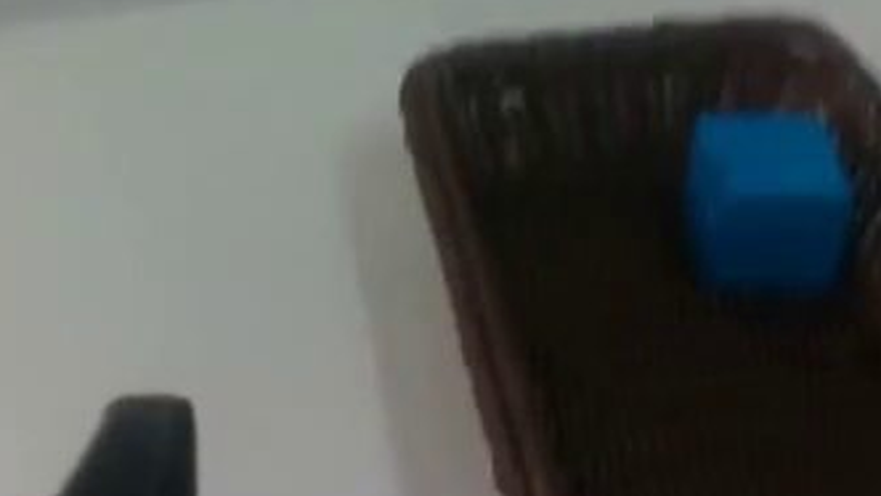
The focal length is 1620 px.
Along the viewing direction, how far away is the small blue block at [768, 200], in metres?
The distance from the camera to the small blue block at [768, 200] is 0.613 metres.
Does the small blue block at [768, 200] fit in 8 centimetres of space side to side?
Yes
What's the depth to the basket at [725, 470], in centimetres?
The basket at [725, 470] appears at a camera distance of 57.8 centimetres.
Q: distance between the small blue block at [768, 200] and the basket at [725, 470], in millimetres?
Between the small blue block at [768, 200] and the basket at [725, 470], the distance is 102 millimetres.
